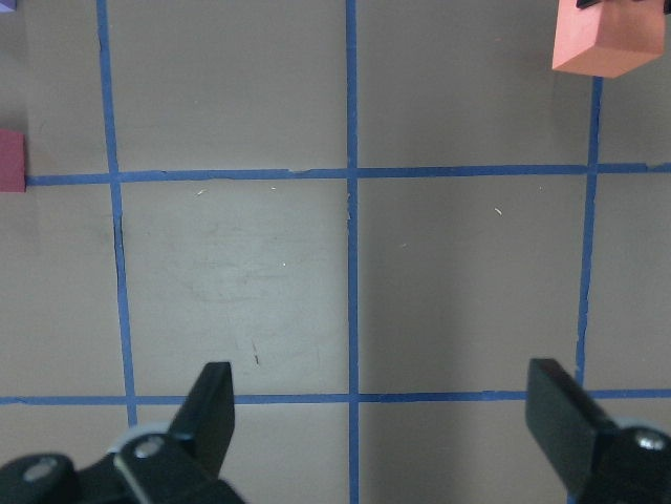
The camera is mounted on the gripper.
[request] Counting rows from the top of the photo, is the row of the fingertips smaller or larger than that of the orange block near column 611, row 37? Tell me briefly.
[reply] The row number is larger for the fingertips.
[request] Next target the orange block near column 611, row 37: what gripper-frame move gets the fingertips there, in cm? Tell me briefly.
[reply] 16.9 centimeters right, 14.5 centimeters up and 21.7 centimeters forward, gripper frame.
